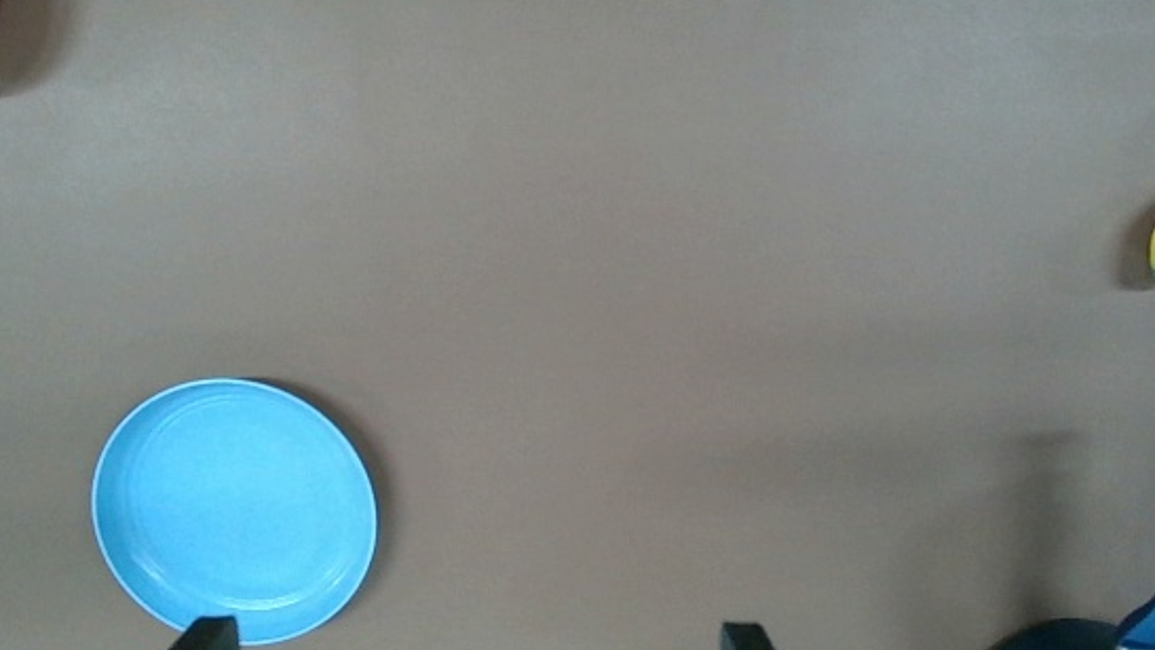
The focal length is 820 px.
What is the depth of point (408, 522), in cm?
59.2
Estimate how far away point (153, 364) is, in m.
0.568
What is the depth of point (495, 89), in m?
0.530
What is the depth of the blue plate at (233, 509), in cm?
57.8
